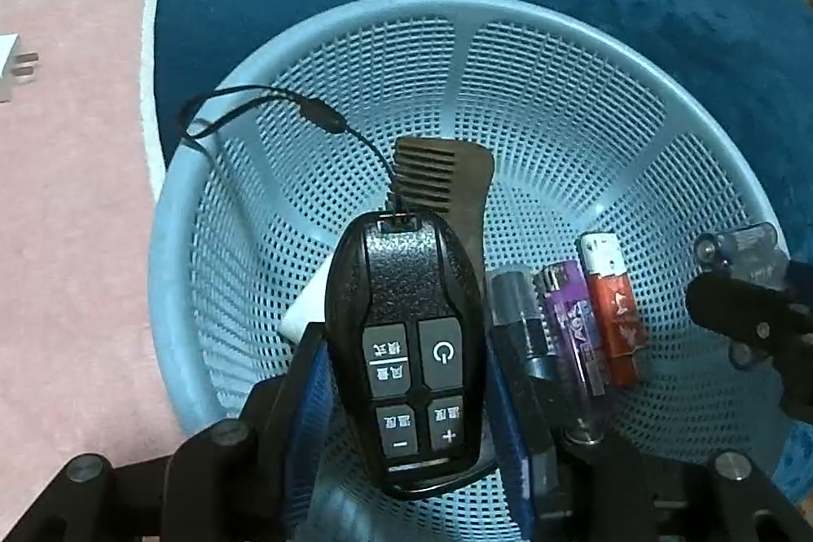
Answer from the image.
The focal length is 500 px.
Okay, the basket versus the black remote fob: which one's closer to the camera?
black remote fob
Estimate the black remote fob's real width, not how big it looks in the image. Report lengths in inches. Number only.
1.4
